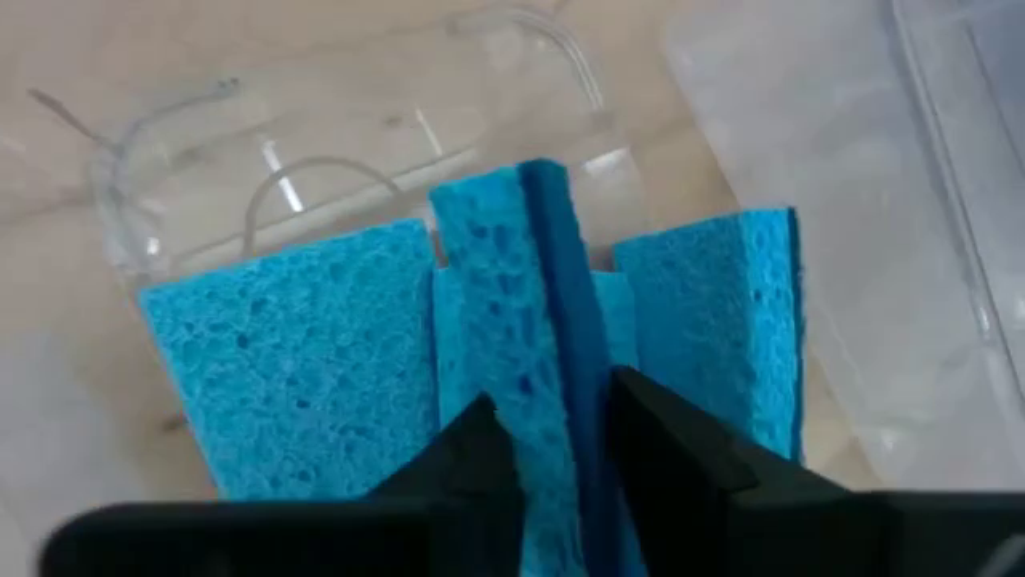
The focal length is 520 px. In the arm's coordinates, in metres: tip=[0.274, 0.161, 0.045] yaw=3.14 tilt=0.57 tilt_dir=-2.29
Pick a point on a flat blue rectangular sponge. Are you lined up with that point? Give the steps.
Flat blue rectangular sponge: pixel (537, 347)
Going straight down, the gripper lands at: (485, 369)
Error right in the picture ≈ -0.018 m (as if seen from straight overhead; perspective puts the point's pixel right of the landing spot)
Error up in the picture ≈ 0.009 m
Picture right, in the arm's axes = (cos(yaw), sin(yaw)) = (cos(3.14), sin(3.14)) = (-1.000, 0.002)
Picture up, in the arm's axes = (-sin(yaw), cos(yaw)) = (-0.002, -1.000)
Move = error right × picture right + error up × picture up = -0.018 × (-1.000, 0.002) + 0.009 × (-0.002, -1.000) = (0.018, -0.009) m
Target = tip + move = (0.274, 0.161) + (0.018, -0.009) = (0.292, 0.152) m
Length of the move = √(0.018² + (-0.009)²) = 0.02012 m
Lined up (within 0.02 m)? 0.02012 ≥ 0.02, so no
